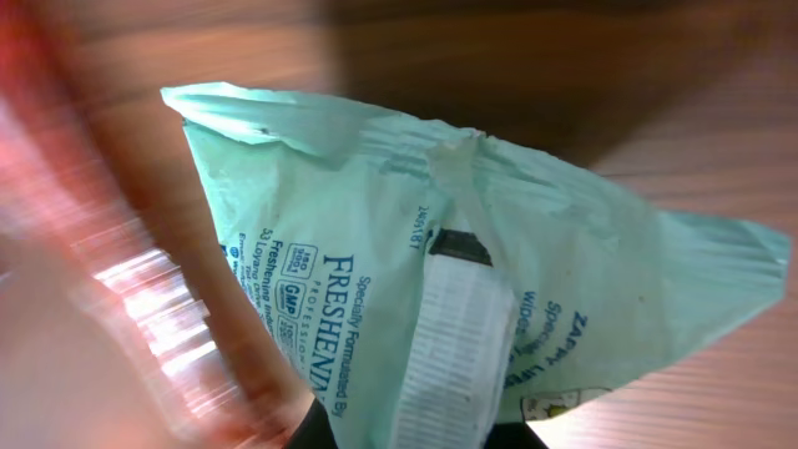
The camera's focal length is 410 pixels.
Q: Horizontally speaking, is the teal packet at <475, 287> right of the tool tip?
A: yep
